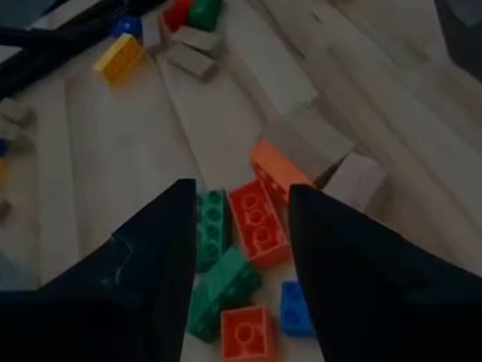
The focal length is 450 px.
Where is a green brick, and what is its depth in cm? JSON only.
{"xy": [230, 283], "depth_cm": 31.6}
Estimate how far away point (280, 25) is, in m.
0.52
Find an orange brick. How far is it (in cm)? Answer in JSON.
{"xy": [248, 325], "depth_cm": 30.1}
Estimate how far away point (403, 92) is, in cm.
38.9
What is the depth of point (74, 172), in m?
0.51
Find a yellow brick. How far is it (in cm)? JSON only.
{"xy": [115, 64], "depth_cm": 57.5}
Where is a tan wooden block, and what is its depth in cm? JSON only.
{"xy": [356, 186], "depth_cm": 33.2}
